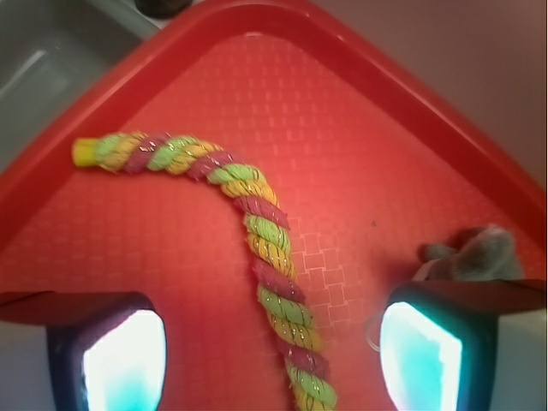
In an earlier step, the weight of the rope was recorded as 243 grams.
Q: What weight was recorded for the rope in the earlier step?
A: 243 grams
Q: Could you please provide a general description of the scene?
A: A red tray with a raised rim holds a curved, multicoloured twisted rope and a small grey, soft-looking item. Two gripper fingers with pale, glowing turquoise surfaces extend into view from the lower left and lower right. Greyish surfaces are visible beyond the rim of the tray.
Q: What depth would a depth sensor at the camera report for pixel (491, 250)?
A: 3.4 in.
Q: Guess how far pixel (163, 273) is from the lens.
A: 5.0 in.
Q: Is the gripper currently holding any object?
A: No, the gripper is open and there is nothing between its fingers.
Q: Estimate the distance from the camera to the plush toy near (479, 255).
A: 3.5 in.
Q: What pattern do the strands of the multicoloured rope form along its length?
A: A twisted spiral of stripes
